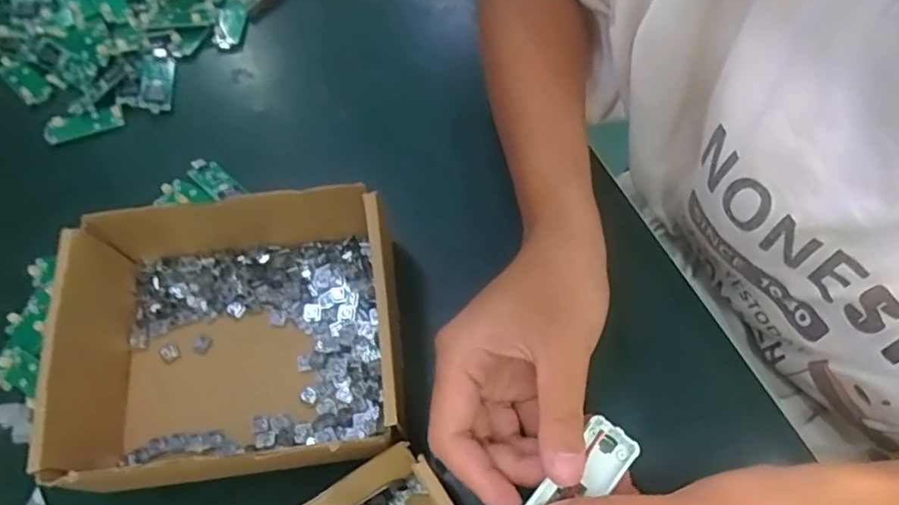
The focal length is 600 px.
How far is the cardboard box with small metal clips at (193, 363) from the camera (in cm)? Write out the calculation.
Endpoints: (42, 349), (400, 346)
Physical size ≈ 19.2 cm
Apparent size = √((400 − 42)² + (349 − 346)²) = 358 px
Depth = focal length × physical size ÷ apparent size = 600 × 19.2 ÷ 358 = 32.2 cm
